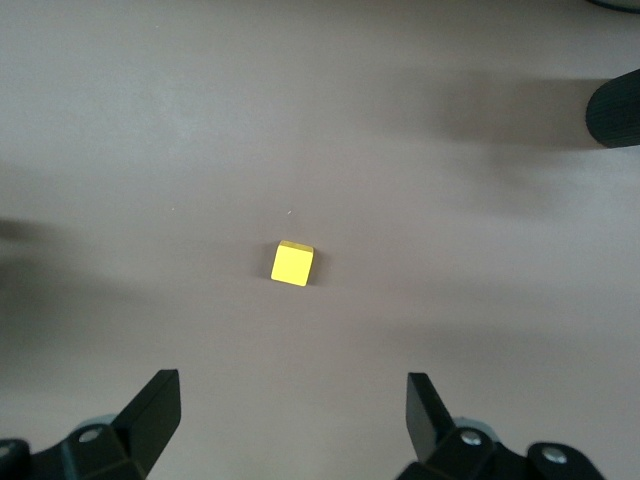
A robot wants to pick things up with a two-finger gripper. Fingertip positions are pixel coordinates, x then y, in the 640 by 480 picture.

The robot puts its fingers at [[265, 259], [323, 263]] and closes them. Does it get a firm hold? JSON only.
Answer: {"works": true}

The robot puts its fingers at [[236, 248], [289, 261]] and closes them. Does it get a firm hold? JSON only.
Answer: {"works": false, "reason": "finger_hits_object"}

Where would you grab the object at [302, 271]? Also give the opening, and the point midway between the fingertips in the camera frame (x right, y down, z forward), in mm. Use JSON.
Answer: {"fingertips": [[270, 255], [317, 267]], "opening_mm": 70, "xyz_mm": [-41, 29, 564]}

